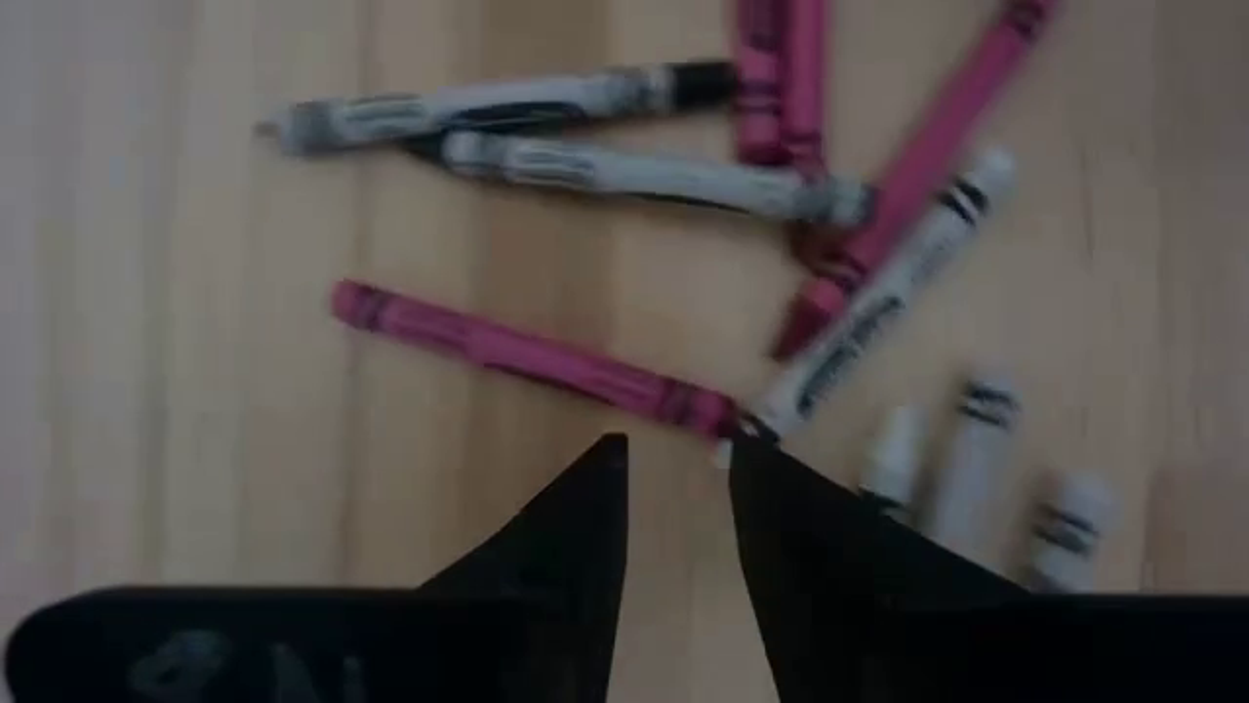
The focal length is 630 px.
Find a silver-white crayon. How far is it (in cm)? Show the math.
Location: (968, 475)
Edge pixels: (947, 455), (1001, 472)
Size in the image = sqrt((1001 - 947)^2 + (472 - 455)^2) = 57 px
True size ≈ 1.1 cm
Depth = focal length * true size / size in the image = 630 * 1.1 / 57 = 12.2 cm
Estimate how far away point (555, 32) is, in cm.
12.6
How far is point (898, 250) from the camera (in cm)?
12.0
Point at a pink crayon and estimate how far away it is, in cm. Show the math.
Location: (418, 323)
Edge pixels: (332, 295), (734, 421)
Size in the image = sqrt((734 - 332)^2 + (421 - 295)^2) = 421 px
True size ≈ 8.1 cm
Depth = focal length * true size / size in the image = 630 * 8.1 / 421 = 12.1 cm
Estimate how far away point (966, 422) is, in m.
0.12
